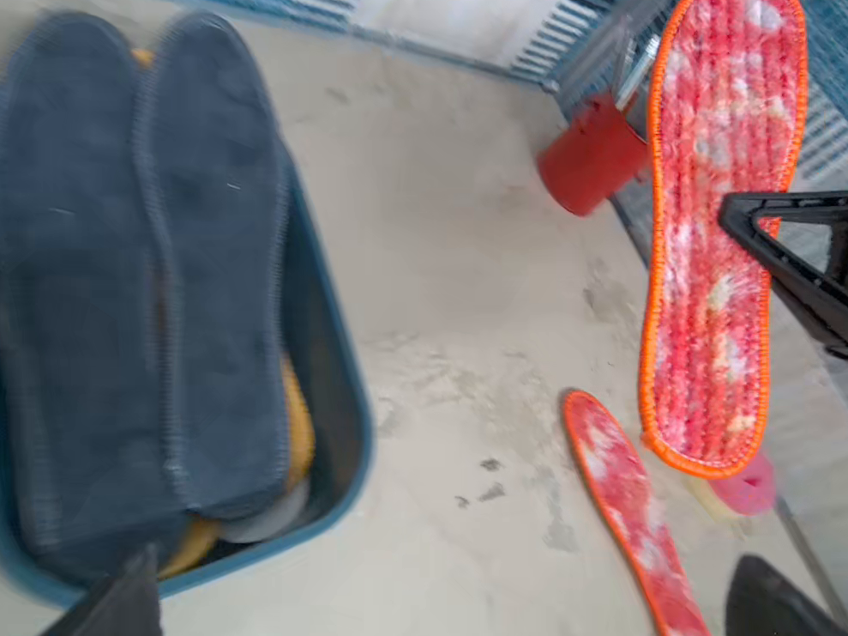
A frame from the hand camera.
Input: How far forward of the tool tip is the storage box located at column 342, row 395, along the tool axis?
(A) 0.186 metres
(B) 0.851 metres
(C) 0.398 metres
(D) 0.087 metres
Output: A
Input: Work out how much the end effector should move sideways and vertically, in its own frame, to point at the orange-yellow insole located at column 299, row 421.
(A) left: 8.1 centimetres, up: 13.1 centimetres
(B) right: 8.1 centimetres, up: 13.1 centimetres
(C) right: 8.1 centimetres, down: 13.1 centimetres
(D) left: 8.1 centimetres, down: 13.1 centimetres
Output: D
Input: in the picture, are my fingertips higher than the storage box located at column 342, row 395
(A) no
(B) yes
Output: A
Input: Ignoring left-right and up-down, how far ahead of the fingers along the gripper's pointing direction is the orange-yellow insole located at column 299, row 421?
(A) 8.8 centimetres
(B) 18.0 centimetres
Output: B
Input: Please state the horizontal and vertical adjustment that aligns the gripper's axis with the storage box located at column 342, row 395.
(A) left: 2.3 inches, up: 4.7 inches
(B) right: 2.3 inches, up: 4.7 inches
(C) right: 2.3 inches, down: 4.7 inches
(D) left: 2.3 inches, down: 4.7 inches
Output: D
